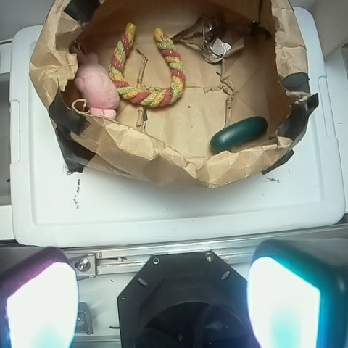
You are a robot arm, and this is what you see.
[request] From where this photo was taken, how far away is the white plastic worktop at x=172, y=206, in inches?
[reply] 11.9 inches.
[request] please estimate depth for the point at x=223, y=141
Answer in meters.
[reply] It's roughly 0.281 meters from the lens.
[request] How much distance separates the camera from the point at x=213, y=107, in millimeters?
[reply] Close to 304 millimeters.
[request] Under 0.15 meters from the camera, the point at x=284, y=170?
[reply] Nope
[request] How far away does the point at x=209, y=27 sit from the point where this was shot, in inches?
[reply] Depth: 11.4 inches.
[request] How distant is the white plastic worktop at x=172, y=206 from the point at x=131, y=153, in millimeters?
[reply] About 136 millimeters.
